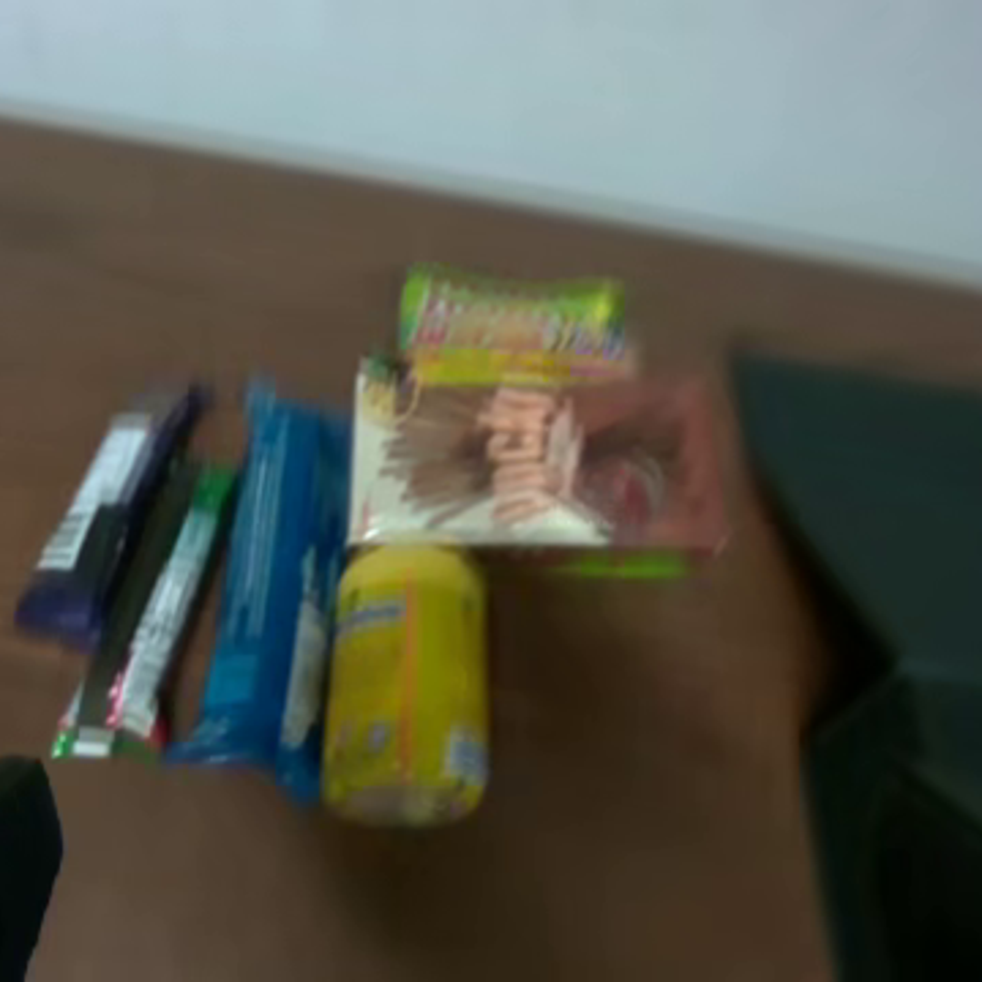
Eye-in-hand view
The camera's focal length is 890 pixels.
To be level with the blue pack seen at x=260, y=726, the gripper must still advance 0.164 m.
Measured against the claw, the blue pack lies left.
